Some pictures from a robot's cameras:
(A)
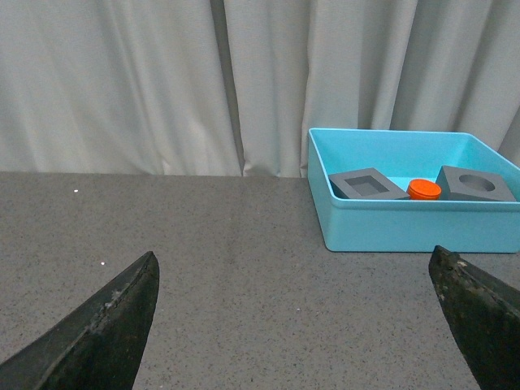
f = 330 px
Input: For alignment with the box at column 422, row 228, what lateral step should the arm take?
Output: 22.0cm to the right
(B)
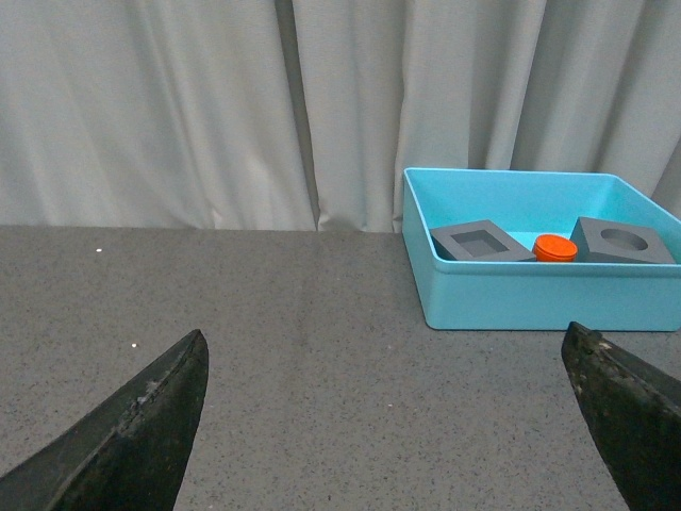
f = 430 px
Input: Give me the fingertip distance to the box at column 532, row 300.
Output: ~40.2cm
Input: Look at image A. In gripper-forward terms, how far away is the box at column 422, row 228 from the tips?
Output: ~29.3cm
